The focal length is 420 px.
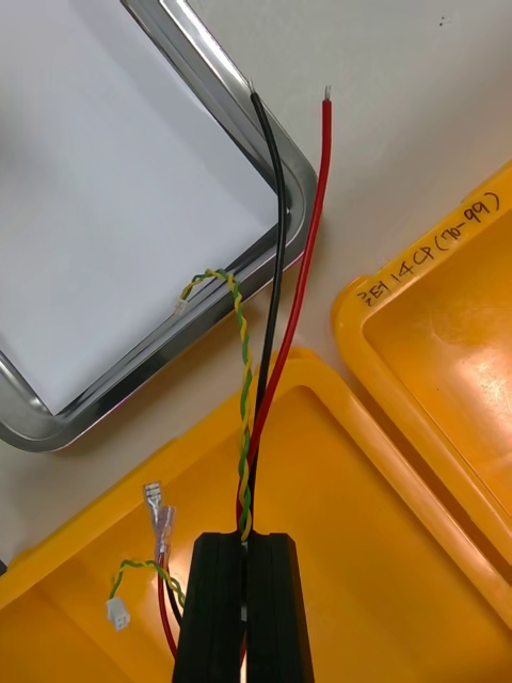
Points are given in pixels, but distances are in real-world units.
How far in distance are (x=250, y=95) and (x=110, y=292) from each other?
0.478 ft

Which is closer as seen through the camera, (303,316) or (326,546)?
(303,316)

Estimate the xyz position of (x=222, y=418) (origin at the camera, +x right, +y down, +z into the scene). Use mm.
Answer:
(-13, 41, 221)

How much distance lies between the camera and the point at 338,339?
0.684 feet

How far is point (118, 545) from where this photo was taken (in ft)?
1.03

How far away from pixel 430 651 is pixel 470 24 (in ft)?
1.39

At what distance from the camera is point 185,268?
0.27 m

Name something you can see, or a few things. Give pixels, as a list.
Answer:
- loose cable [118, 610]

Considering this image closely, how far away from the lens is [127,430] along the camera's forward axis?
29.7 cm

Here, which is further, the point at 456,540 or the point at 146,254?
the point at 146,254

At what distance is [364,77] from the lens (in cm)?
24.7

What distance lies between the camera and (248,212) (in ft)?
0.86

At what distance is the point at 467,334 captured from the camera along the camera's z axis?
0.27 m

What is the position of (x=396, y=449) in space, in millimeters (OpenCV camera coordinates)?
(78, 57, 219)

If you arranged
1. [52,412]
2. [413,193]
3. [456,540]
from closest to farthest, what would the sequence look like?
1. [456,540]
2. [413,193]
3. [52,412]

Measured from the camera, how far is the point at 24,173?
10.50 inches

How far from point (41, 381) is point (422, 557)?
0.30 metres

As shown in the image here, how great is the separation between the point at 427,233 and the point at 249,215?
0.11m
